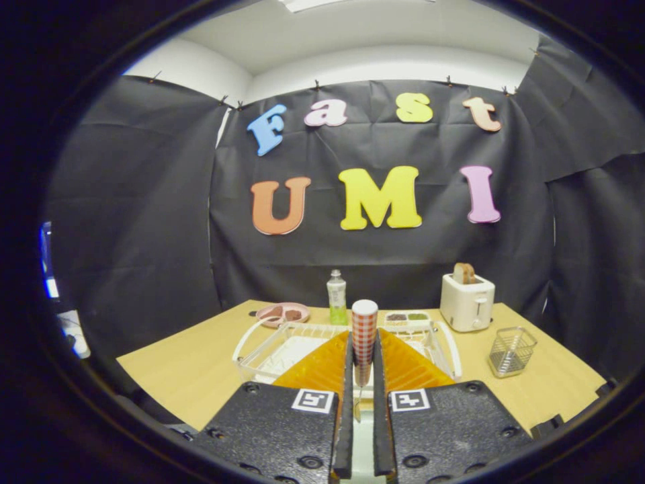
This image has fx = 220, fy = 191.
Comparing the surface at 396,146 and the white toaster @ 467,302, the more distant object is the surface at 396,146.
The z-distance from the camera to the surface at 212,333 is 58 cm.
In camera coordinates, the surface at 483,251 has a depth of 75 cm.
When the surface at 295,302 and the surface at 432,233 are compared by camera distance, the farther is the surface at 295,302.
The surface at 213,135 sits 102 cm from the camera.
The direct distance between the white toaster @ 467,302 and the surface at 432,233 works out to 42 cm.
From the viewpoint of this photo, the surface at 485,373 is 27 cm away.
